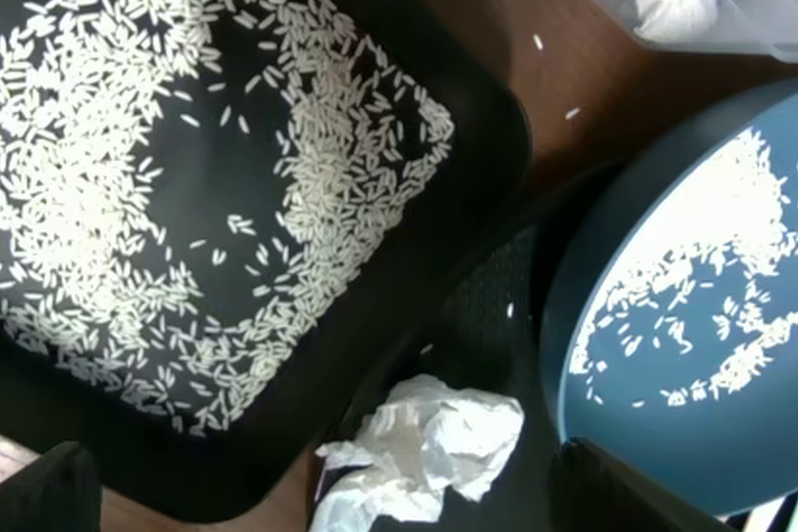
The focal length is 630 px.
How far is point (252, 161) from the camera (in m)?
0.23
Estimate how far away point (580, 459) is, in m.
0.09
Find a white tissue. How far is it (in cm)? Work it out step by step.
Pixel: (434, 442)
Edge pixels: (321, 501), (517, 402)
Apparent size = √((517 - 321)² + (501 - 402)²) = 220 px
True size ≈ 8.8 cm
Depth = focal length · true size / apparent size = 630 · 8.8 / 220 = 25.2 cm
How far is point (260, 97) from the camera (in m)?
0.22
